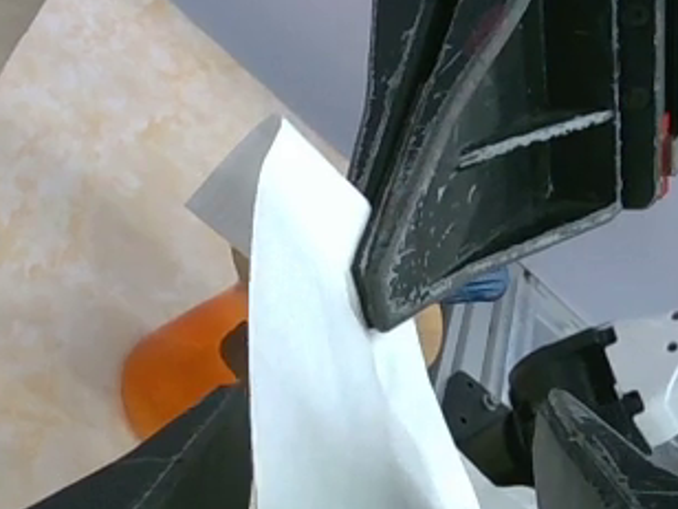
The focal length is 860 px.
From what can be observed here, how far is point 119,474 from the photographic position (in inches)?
4.02

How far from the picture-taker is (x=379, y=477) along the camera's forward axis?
13.9 cm

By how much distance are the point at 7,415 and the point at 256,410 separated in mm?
325

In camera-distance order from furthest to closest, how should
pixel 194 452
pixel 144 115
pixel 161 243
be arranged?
1. pixel 144 115
2. pixel 161 243
3. pixel 194 452

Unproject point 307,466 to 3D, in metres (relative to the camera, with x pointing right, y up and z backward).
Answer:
(-0.005, -0.032, -0.130)

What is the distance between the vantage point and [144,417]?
44.8cm

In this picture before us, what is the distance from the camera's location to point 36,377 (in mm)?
434

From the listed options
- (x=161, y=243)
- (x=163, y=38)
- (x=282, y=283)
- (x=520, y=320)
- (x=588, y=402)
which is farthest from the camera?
(x=520, y=320)

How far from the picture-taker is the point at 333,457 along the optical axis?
13.4cm

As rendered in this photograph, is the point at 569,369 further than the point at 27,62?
No

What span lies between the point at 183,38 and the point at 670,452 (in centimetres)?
57.7

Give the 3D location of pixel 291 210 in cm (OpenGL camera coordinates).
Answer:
(-0.7, 0.7, -13.7)

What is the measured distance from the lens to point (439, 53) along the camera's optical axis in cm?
17.1

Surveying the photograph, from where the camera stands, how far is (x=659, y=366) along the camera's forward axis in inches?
19.06

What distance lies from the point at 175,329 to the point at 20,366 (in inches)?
3.04

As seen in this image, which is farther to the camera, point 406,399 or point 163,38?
point 163,38

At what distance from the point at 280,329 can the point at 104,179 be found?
44.1cm

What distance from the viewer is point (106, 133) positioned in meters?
0.572

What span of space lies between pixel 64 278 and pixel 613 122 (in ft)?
1.189

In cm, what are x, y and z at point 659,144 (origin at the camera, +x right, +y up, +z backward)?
(7.4, 2.5, -19.6)

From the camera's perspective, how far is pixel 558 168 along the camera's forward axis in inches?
7.84

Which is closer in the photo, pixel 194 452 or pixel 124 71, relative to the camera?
pixel 194 452

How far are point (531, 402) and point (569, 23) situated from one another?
365mm
